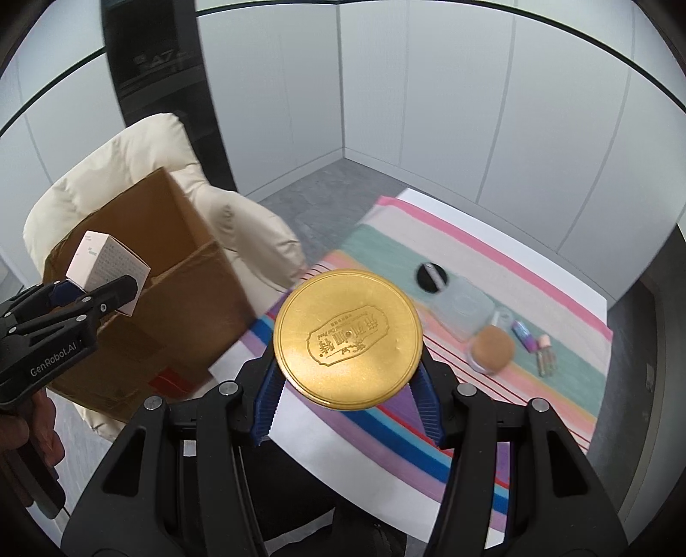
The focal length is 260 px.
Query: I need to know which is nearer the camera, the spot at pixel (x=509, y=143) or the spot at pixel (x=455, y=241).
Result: The spot at pixel (x=455, y=241).
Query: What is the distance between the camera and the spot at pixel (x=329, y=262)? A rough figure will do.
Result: 44 cm.
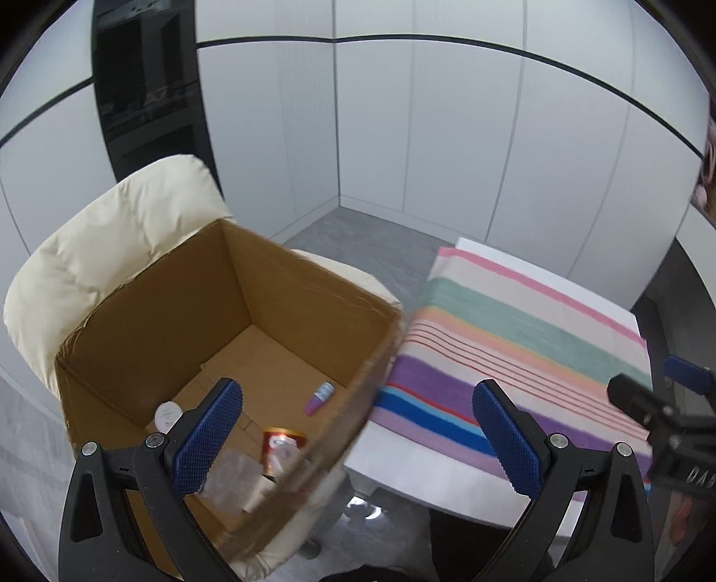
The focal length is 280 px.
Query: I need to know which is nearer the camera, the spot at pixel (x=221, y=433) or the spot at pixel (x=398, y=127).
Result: The spot at pixel (x=221, y=433).
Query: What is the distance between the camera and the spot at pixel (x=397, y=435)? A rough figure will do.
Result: 31 cm.
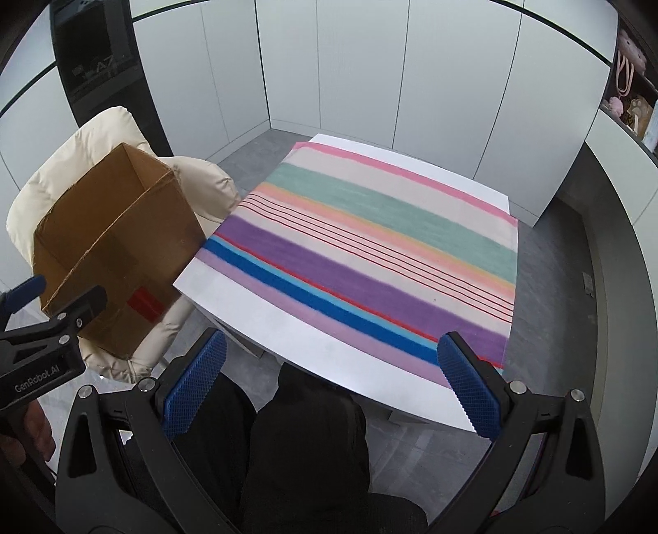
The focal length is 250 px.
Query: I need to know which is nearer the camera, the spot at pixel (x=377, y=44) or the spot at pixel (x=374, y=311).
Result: The spot at pixel (x=374, y=311).
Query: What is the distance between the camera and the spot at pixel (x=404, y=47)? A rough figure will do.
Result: 80 cm.
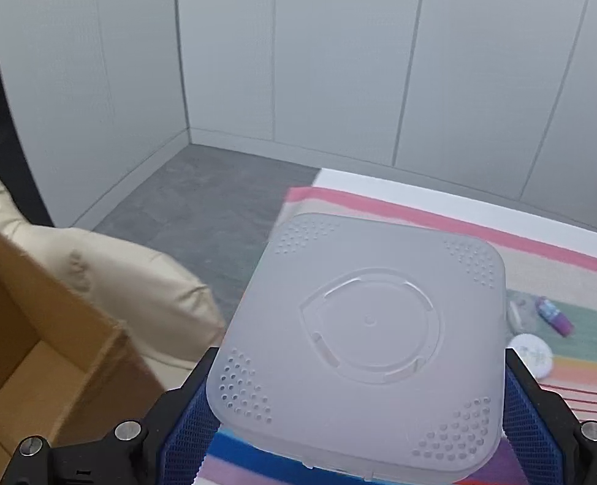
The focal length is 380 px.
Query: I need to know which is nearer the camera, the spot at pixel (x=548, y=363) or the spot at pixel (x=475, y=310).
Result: The spot at pixel (x=475, y=310).
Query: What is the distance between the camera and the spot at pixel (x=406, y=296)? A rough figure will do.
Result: 11 cm.
